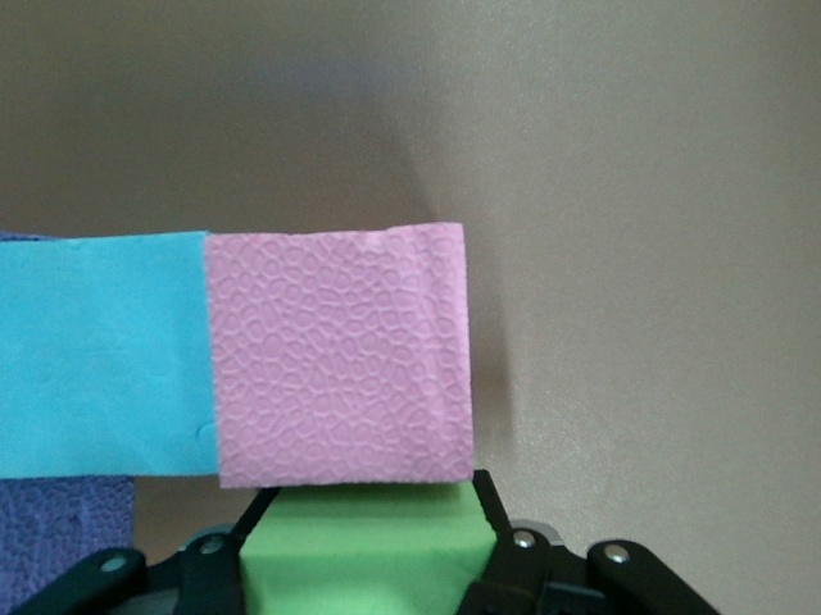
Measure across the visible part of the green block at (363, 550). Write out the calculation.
Actual size: about 5.4 cm
Edges: (240, 553), (491, 547)
Size in the image = sqrt((491 - 240)^2 + (553 - 547)^2) = 251 px
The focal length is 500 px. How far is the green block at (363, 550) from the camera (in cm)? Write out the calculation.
Distance from the camera = focal length * actual size / size in the image = 500 * 5.4 / 251 = 10.8 cm
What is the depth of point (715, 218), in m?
0.172
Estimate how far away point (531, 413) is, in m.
0.177
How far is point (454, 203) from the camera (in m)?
0.174
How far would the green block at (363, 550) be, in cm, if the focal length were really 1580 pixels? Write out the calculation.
Distance from the camera = focal length * actual size / size in the image = 1580 * 5.4 / 251 = 34.0 cm
